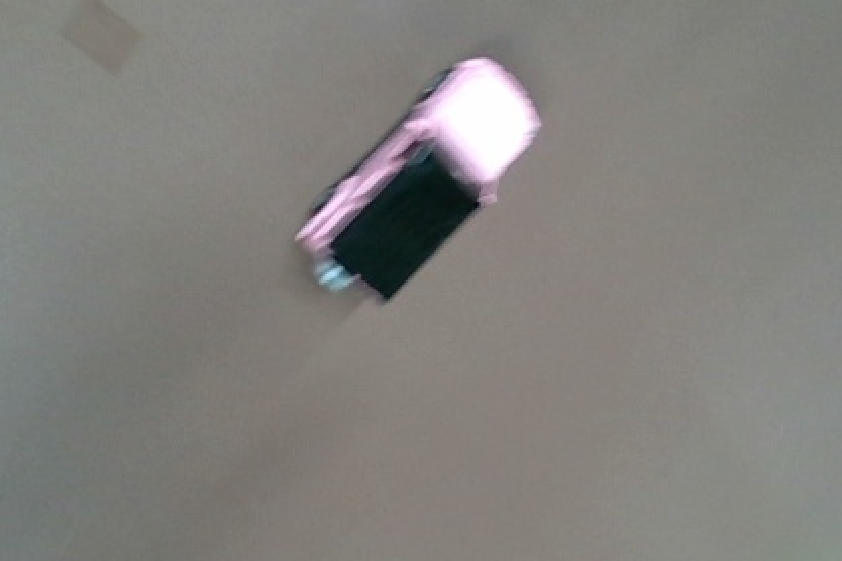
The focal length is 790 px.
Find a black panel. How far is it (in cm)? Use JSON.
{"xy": [418, 202], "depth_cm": 35.9}
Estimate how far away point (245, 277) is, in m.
0.406
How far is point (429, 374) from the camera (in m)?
0.448
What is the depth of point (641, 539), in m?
0.525
